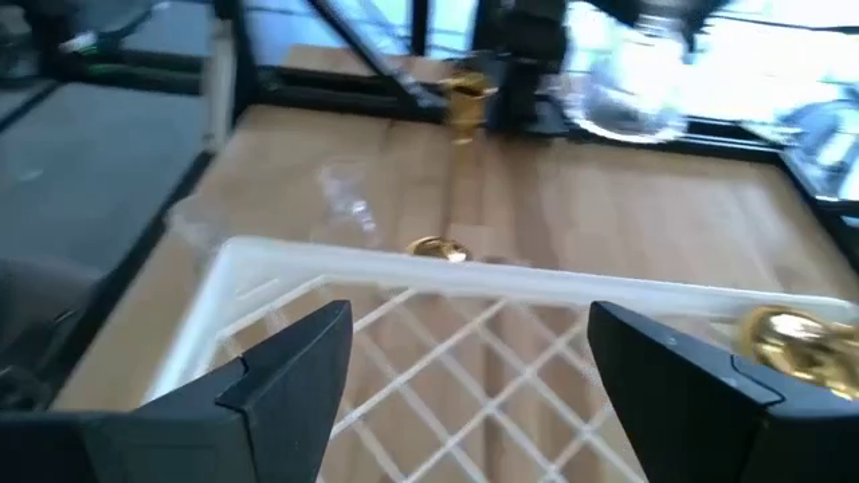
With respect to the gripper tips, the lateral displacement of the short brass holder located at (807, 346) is 17.2 cm to the right.
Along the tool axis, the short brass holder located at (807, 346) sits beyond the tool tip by 8.5 cm.
